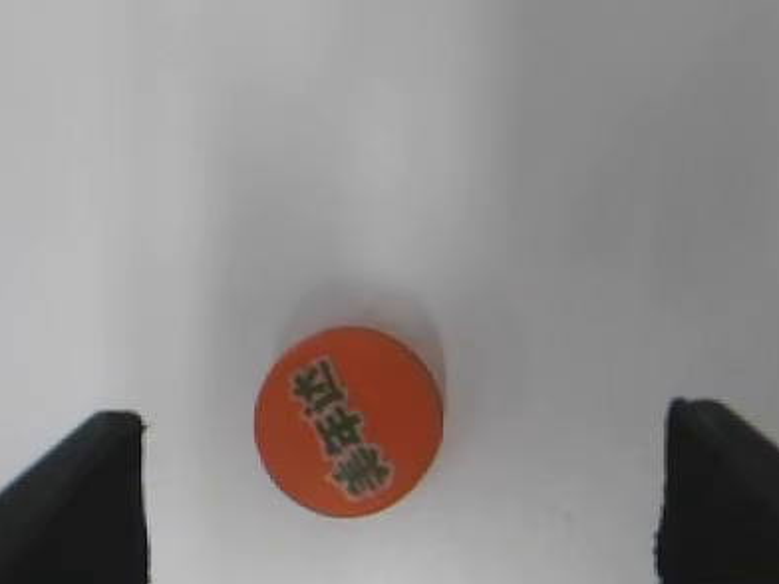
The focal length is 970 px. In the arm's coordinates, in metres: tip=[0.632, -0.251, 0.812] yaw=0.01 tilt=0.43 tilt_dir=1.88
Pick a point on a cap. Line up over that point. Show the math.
Cap: at (348, 420)
Spot straight below the gripper: (424, 447)
Gap right in the image ≈ -0.011 m
Gap up in the image ≈ 0.004 m
Image right, in the arm's axes = (cos(yaw), sin(yaw)) = (cos(0.01), sin(0.01)) = (1.000, 0.010)
Image up, in the arm's axes = (-sin(yaw), cos(yaw)) = (-0.010, 1.000)
Move = gap right × image right + gap up × image up = -0.011 × (1.000, 0.010) + 0.004 × (-0.010, 1.000) = (-0.011, 0.004) m
New position = tip + move = (0.632, -0.251) + (-0.011, 0.004) = (0.621, -0.247) m
Length of the move = √((-0.011)² + 0.004²) = 0.012 m
Already lined up (within 0.02 m)? 0.012 < 0.02, so yes
